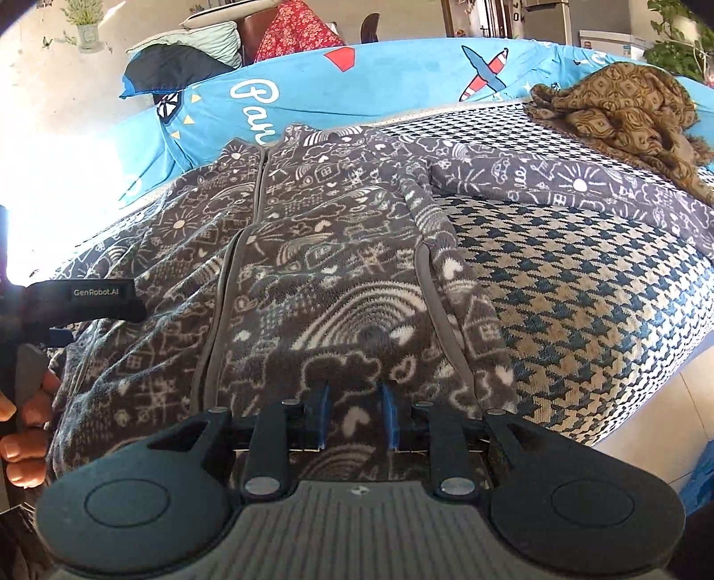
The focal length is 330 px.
From this vantage point, how far off is the spot at (262, 358), in mm? Answer: The spot at (262, 358) sits 176mm from the camera.
Would you say the spot at (155, 60) sits under 1700mm away from the camera? Write 1 for yes and 0 for no. Answer: 1
So how far away from us is the spot at (497, 233) in this picture, in mm? Answer: The spot at (497, 233) sits 244mm from the camera.
The spot at (100, 258) and the spot at (497, 233): distance, in mm? Answer: The vector from the spot at (100, 258) to the spot at (497, 233) has a length of 438mm.
How do the spot at (100, 258) and the spot at (128, 185) compare, which is closer to the camera? Answer: Of the spot at (100, 258) and the spot at (128, 185), the one in front from the camera's view is the spot at (100, 258).
i need the depth for the spot at (319, 368)
Use mm. Answer: The range from the camera to the spot at (319, 368) is 165mm.
Looking at this photo, what's the depth of the spot at (151, 237), in mm? Answer: In this image, the depth of the spot at (151, 237) is roughly 335mm.
Distance between the spot at (319, 368) and the spot at (262, 358) please
Use mm. Answer: From the spot at (319, 368) to the spot at (262, 358) it is 35mm.
